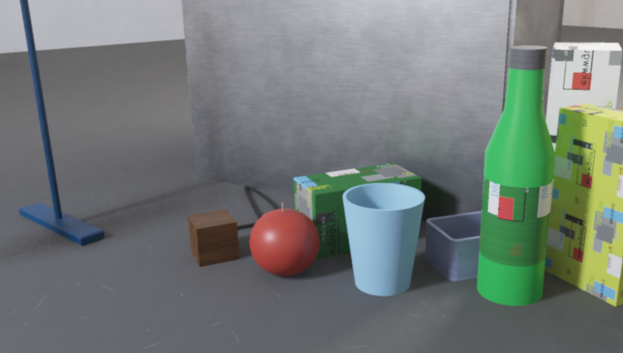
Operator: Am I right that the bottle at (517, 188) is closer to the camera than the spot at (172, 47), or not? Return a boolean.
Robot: true
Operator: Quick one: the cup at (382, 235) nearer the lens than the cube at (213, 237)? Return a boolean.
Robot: true
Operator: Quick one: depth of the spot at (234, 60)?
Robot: 87.0 centimetres
